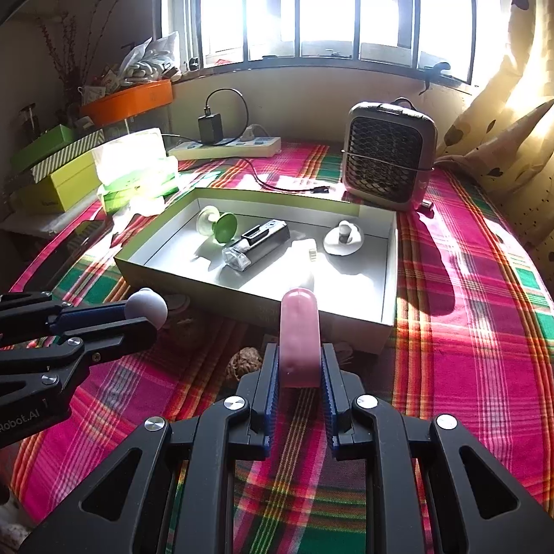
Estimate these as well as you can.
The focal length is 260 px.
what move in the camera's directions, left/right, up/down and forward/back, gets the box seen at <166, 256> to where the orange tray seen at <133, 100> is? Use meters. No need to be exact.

left by 0.26 m / up by 0.42 m / forward by 0.17 m

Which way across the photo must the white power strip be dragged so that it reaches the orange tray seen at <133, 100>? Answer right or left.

left

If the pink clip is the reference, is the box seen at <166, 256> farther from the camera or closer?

farther

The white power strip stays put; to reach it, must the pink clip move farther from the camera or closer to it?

farther

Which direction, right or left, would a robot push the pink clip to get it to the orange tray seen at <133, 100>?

left

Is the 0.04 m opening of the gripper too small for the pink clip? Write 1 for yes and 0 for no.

0

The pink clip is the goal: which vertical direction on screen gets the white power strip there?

down

